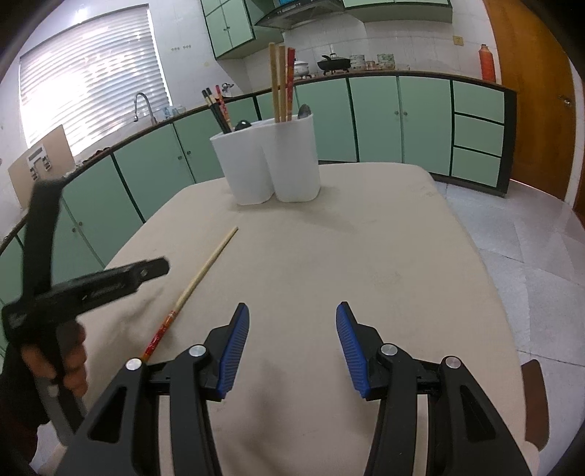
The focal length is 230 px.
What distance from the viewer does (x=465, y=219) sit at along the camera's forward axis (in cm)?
94.1

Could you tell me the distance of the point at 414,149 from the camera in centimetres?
126.9

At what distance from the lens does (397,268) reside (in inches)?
7.33

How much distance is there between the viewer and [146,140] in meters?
1.117

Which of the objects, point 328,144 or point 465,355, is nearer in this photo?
point 465,355

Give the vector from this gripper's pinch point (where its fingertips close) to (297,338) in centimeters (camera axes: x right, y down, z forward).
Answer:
(0.2, 2.9, 2.7)

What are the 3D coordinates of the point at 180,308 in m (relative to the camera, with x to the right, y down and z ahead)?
(-0.113, 0.060, 0.201)

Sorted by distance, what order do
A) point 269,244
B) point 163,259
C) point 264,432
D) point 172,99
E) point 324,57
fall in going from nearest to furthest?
point 264,432 < point 163,259 < point 269,244 < point 324,57 < point 172,99

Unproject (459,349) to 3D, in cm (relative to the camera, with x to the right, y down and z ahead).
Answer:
(11.7, 7.0, 11.4)

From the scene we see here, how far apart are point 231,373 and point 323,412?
71 millimetres

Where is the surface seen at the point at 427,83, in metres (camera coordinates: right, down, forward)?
(0.825, -1.015, 0.905)

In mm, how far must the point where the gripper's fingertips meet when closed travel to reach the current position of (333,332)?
45

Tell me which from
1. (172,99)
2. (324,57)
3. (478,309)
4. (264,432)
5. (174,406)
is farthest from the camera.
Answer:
(172,99)

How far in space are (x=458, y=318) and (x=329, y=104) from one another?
1.720m

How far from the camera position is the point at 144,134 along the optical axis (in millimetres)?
1088

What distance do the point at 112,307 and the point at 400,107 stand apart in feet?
5.427

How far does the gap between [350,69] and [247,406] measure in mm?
2017

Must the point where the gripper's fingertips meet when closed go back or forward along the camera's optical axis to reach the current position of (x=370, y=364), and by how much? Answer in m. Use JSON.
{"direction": "back", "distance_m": 0.057}

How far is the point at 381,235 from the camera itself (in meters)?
0.226

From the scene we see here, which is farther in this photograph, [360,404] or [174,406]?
[360,404]

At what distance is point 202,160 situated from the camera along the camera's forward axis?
59.34 inches

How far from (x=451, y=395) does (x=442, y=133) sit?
1.578 meters

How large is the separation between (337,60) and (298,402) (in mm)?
1969

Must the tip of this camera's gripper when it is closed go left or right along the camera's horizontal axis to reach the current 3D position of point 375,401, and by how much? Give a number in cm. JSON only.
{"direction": "right", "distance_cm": 4.9}

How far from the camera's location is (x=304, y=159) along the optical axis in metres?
0.277

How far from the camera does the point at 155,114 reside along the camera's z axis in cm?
147.3

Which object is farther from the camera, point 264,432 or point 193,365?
point 264,432
